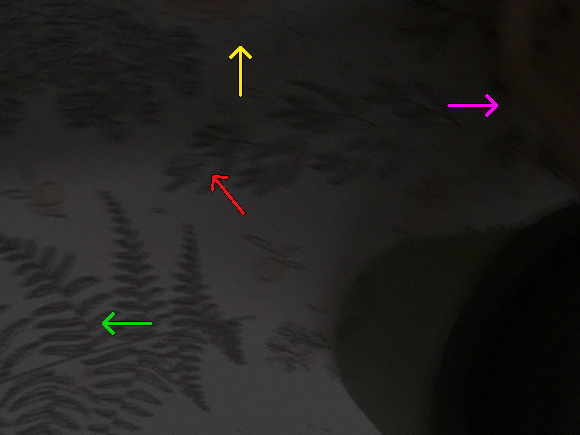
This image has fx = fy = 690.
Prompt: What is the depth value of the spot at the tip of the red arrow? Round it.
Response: It's roughly 0.23 m from the lens.

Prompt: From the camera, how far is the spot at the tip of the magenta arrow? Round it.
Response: Close to 0.25 m.

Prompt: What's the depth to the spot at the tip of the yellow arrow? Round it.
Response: I'd say 0.23 m.

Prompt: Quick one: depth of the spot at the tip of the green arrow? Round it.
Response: The camera is 0.22 m from the spot at the tip of the green arrow.

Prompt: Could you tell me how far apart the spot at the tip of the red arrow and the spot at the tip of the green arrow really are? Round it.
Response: Around 0.06 m.

